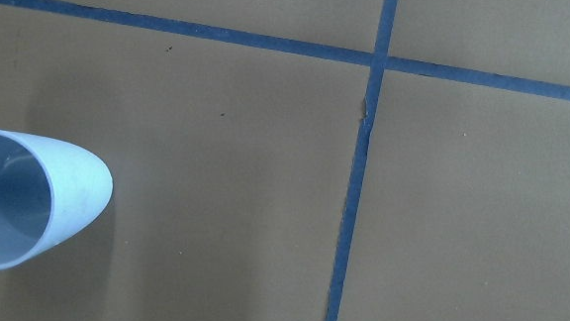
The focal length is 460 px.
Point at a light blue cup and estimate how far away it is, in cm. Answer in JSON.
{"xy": [36, 188], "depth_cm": 33.2}
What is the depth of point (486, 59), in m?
0.34
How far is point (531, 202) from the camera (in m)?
0.34
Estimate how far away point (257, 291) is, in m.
0.35
